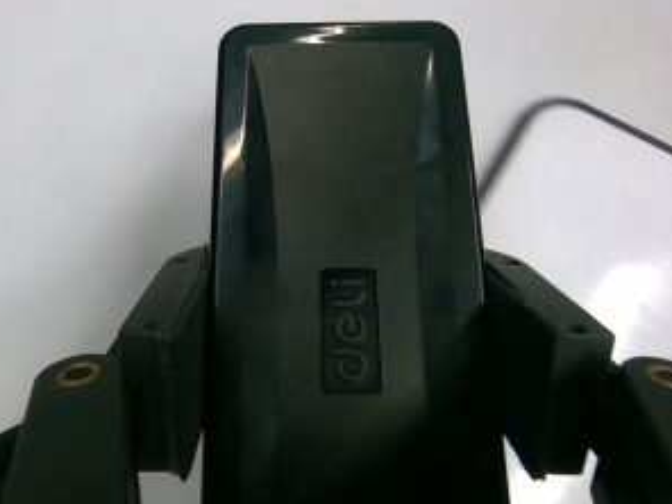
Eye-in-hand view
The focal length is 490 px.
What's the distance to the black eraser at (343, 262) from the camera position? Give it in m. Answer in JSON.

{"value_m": 0.078}

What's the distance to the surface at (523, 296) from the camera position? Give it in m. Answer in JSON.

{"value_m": 0.075}

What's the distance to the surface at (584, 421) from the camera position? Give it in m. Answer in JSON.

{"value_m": 0.068}

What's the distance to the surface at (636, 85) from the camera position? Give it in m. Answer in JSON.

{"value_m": 0.220}

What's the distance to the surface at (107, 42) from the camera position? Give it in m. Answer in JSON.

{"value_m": 0.203}

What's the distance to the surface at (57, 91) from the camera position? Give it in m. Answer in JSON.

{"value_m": 0.191}

